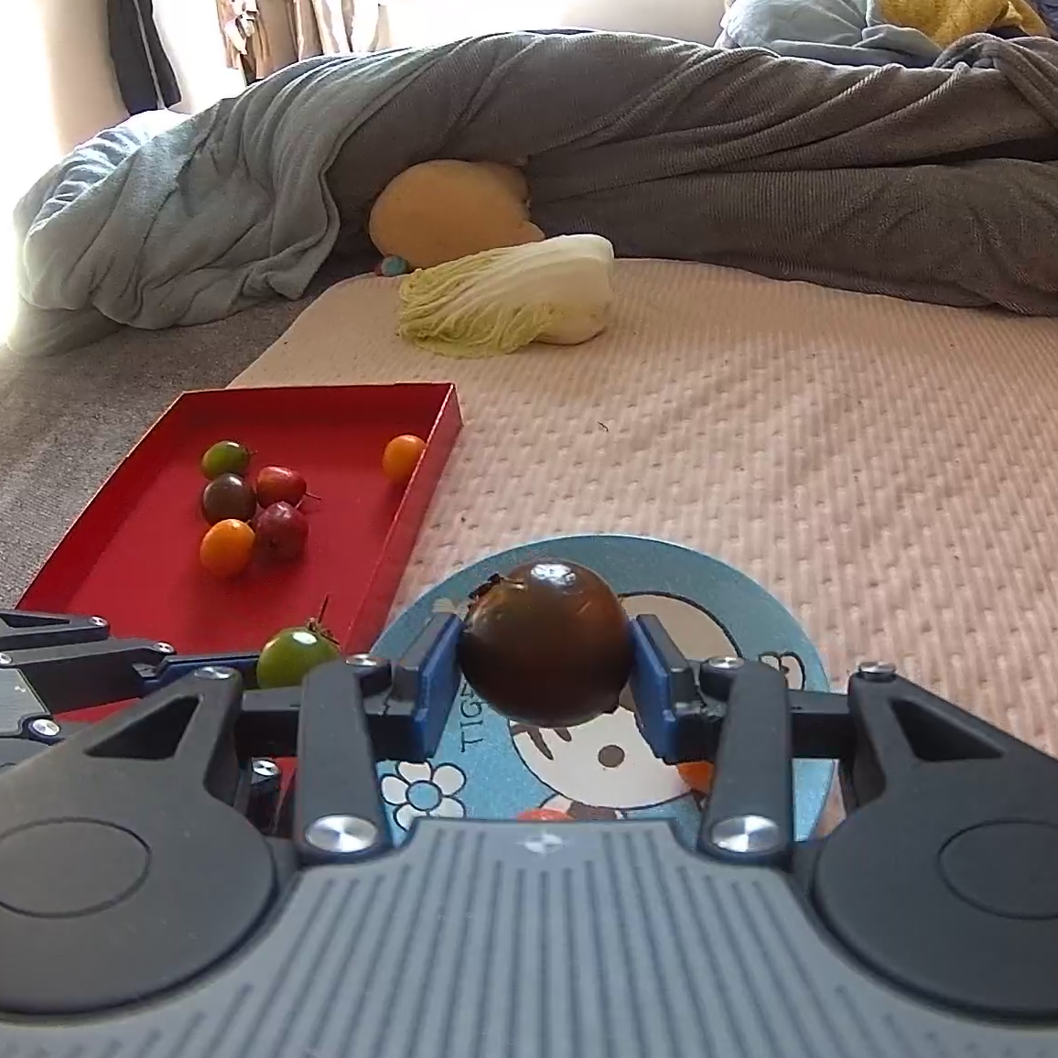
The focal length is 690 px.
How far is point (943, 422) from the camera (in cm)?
40.4
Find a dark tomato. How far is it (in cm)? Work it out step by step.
Location: (547, 639)
Edges: (545, 560), (545, 727)
Apparent size = 727 − 560 = 167 px
True size ≈ 3.3 cm
Depth = focal length × true size / apparent size = 690 × 3.3 / 167 = 13.6 cm
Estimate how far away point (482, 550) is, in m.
0.381
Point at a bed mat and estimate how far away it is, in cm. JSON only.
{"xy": [913, 465], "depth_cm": 38.0}
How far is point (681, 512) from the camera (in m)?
0.384
